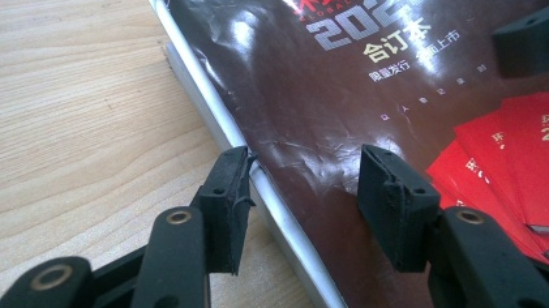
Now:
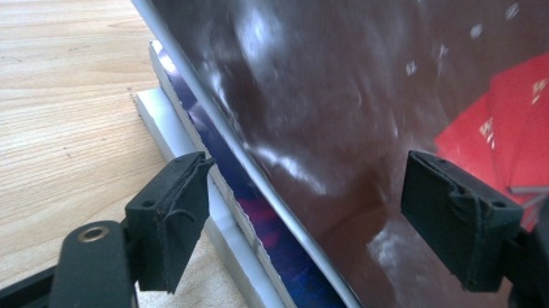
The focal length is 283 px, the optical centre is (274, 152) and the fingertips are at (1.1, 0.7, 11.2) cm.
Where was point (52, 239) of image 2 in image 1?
[102, 179]
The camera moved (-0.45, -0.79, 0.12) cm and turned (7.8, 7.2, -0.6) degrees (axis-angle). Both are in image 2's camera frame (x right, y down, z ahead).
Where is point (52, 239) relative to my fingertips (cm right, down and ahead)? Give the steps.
Same point in image 1: (102, 179)
Lens distortion: small
Without the rotation = (102, 179) rotated by (-7.8, -7.2, 0.6) degrees = (43, 221)
Parallax in y = 221 - 239 = -18 px
Pixels from centre = 221 - 152 = 69 px
Depth = (focal length × move down - pixels from centre × move ahead) / parallax = (283 × (-0.79) - 69 × 0.12) / (-18) = (-223.57 - 8.28) / (-18) = -231.85 / (-18) = 12.9 cm
Right of the camera = (x - centre x) × depth / focal length = (52 - 274) × 12.9 / 283 = -10.1 cm
Down from the camera = (y - centre y) × depth / focal length = (239 - 152) × 12.9 / 283 = 4.0 cm
From the fingertips = (right, down, depth) - fingertips = (-10.1, 4.0, 12.9) - (1.1, 0.7, 11.2) = (-11.2, 3.3, 1.7) cm
If I closed now, would that point be between the fingertips? no
